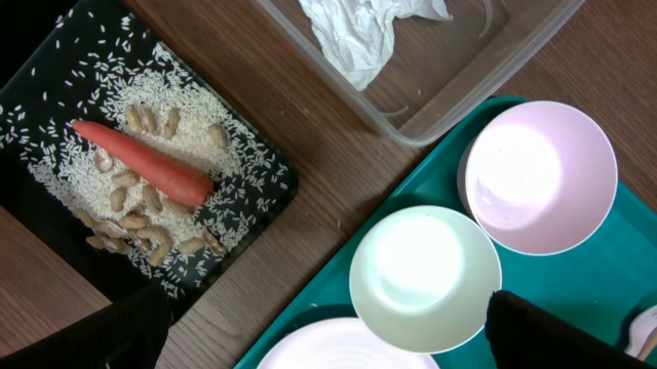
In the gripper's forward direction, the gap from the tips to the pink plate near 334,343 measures 14.0 cm.
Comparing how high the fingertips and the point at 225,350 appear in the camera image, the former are higher.
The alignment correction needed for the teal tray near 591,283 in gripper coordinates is 24.4 cm right and 14.5 cm down.
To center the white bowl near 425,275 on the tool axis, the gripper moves 8.6 cm right and 13.0 cm down.
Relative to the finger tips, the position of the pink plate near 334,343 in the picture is lower.
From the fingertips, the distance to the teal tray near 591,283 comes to 32.9 cm.
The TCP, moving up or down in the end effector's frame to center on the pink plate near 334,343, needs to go 19.4 cm down.
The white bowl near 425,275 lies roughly 22.4 cm from the fingertips.
